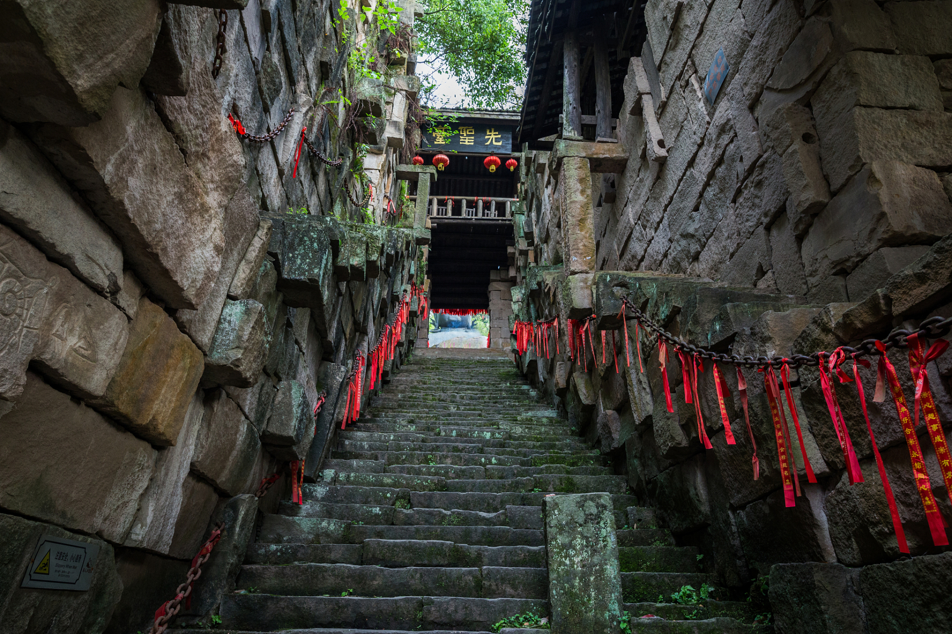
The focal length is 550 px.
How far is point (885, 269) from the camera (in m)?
2.525
